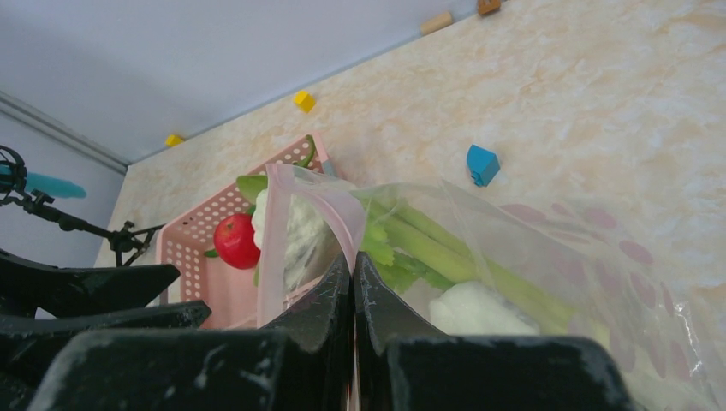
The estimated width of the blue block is 37mm.
